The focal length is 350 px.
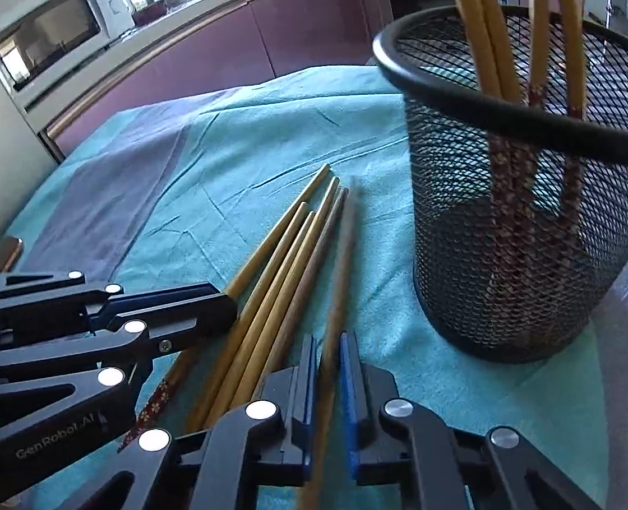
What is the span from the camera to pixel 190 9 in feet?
2.123

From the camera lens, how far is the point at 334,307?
0.442 feet

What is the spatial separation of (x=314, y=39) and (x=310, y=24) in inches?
2.74

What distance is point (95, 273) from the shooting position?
19.6 cm

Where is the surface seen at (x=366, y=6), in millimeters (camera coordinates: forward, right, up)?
(1682, 304, 1516)

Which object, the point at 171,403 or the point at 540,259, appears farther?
the point at 171,403

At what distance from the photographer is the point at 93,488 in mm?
47

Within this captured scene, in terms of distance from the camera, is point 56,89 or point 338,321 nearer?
point 338,321

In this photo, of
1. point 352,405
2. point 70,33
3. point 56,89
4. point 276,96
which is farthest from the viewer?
point 70,33

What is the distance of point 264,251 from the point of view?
16.4 cm

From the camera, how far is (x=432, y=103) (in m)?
0.054

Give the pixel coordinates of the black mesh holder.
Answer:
[536,230]

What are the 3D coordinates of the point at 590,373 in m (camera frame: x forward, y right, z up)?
(0.090, 0.101, -0.043)

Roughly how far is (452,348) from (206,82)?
864mm

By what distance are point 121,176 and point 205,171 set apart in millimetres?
97

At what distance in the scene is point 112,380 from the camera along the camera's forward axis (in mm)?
75

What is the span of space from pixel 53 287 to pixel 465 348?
0.559ft

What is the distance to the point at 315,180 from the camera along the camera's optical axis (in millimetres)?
185
